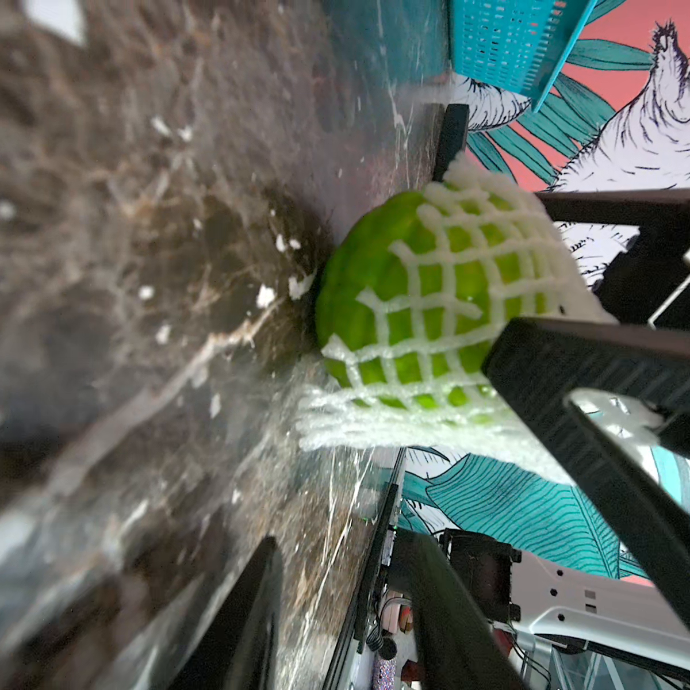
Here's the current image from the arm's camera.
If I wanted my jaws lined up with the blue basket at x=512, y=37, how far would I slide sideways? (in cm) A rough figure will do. right by 15 cm
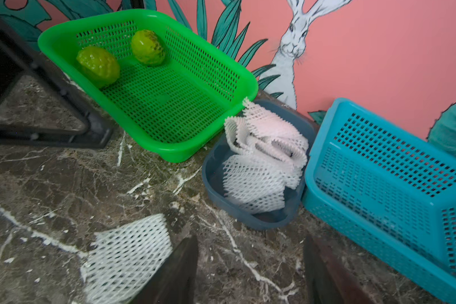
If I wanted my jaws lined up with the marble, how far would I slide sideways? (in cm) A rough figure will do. left by 30 cm
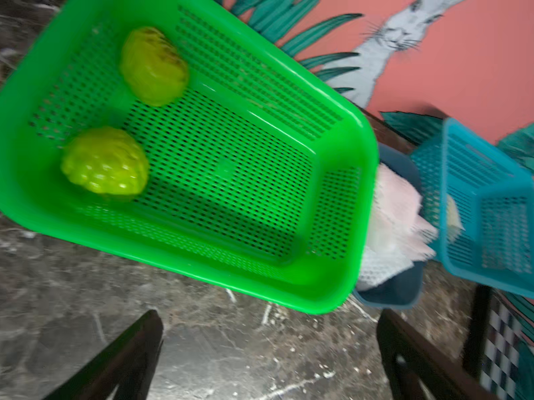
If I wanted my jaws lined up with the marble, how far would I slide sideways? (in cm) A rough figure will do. left by 23 cm
